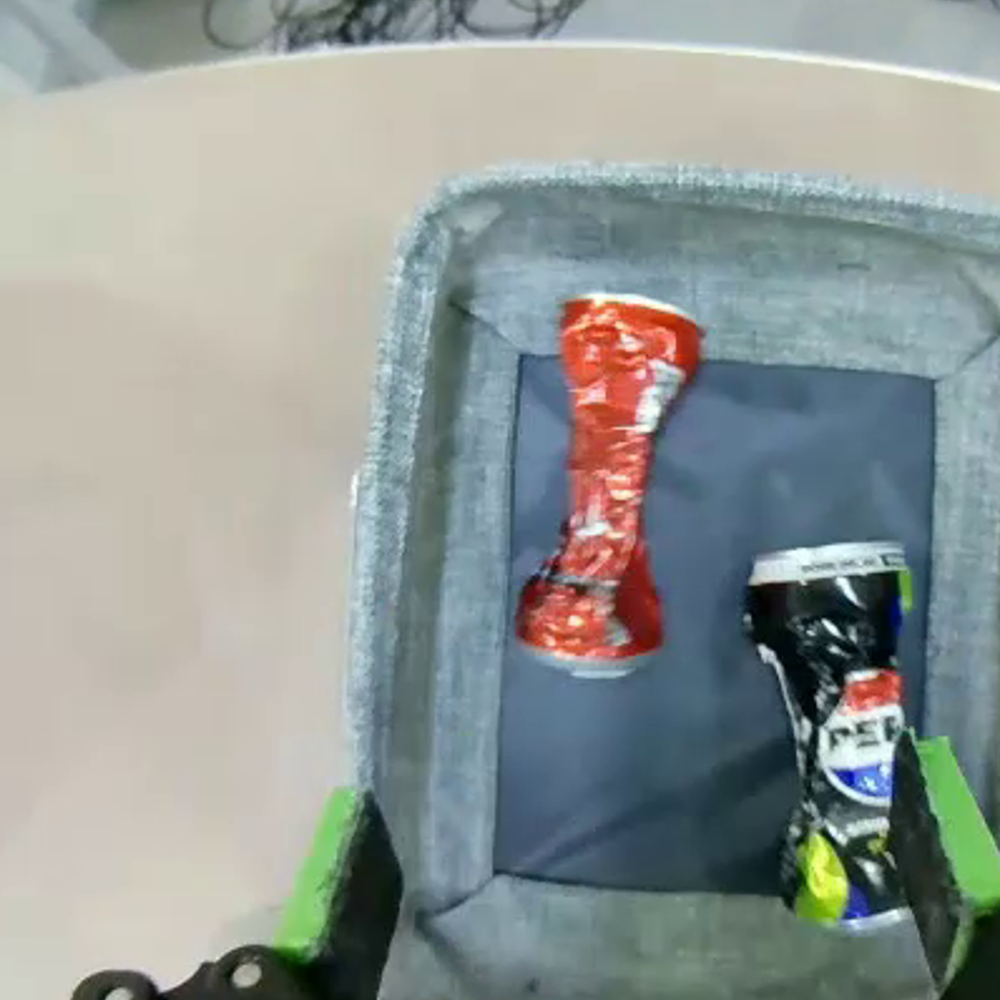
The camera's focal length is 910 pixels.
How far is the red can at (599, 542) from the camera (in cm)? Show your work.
Actual size ≈ 12.3 cm
Edges: (582, 674), (633, 298)
Size in pixels = √((633 − 582)² + (674 − 298)²) = 379 px
Depth = focal length × actual size / size in pixels = 910 × 12.3 / 379 = 29.5 cm
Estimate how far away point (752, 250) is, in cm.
30.8
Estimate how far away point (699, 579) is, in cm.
33.4
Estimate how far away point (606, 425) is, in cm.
29.1
